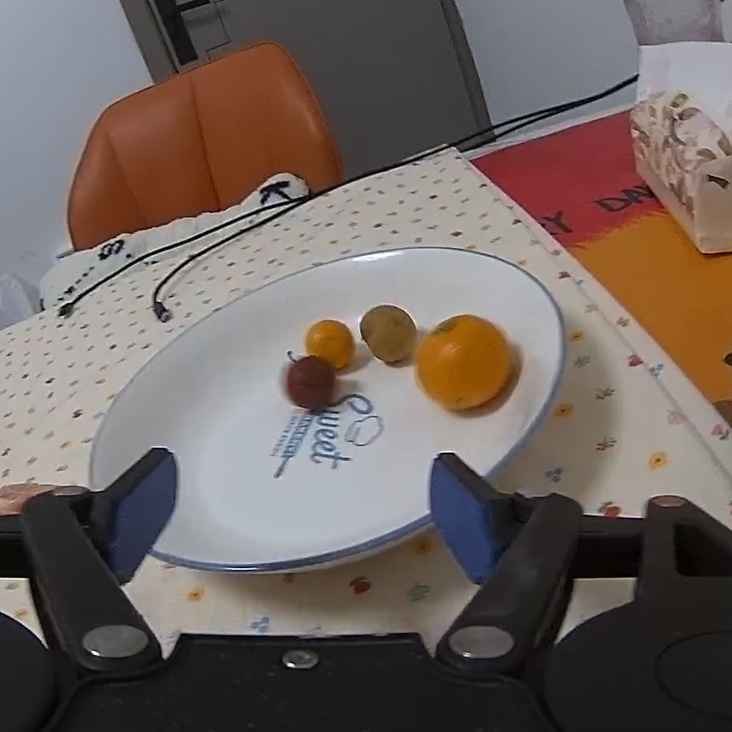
For my lab report, what is the width of the small orange fruit near (x=465, y=366), in cm? Leave out the unit. 3.8
Give your best guess for how wide the dark red fruit near (x=312, y=381) is. Answer in cm. Leave out the unit. 2.4
